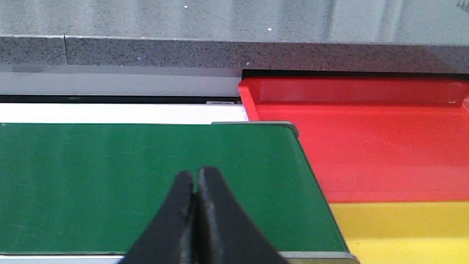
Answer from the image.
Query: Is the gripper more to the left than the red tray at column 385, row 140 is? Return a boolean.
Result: True
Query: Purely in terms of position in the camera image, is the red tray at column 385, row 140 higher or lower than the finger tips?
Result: Higher
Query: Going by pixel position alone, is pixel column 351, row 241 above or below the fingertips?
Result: Below
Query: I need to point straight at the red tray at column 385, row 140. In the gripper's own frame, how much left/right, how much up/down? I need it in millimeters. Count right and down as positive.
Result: 213, 157
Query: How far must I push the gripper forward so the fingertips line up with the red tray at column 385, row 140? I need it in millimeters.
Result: 339
